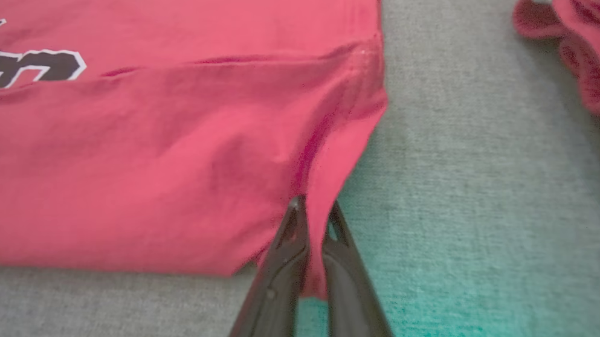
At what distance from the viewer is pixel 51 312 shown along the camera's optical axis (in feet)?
0.310

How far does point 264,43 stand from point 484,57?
0.102m

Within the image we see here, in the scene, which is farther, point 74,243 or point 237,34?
point 237,34

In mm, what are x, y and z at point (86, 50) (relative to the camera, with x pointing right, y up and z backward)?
(-105, 58, -149)

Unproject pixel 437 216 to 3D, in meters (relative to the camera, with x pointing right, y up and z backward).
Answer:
(0.047, -0.016, -0.100)

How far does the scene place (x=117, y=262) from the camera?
0.316 ft

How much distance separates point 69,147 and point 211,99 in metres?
0.056

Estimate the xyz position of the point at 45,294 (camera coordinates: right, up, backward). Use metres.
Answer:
(-0.085, -0.042, -0.097)

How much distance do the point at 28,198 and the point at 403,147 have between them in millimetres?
138

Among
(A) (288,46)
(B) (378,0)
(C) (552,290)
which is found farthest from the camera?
(B) (378,0)

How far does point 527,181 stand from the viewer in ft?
0.339

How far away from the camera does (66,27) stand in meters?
0.164

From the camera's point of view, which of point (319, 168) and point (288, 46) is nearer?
point (319, 168)

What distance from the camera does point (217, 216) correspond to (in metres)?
0.097

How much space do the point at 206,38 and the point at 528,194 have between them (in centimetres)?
15.2

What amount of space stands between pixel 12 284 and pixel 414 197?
0.468ft

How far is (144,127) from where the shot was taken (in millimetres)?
112

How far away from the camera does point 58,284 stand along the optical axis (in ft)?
0.322

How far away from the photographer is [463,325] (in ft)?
0.275

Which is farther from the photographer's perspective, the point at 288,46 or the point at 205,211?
the point at 288,46

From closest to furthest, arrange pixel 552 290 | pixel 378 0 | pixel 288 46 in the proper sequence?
pixel 552 290 < pixel 288 46 < pixel 378 0

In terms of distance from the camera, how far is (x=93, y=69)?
13.9 cm

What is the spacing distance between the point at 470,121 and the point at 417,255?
2.39 inches
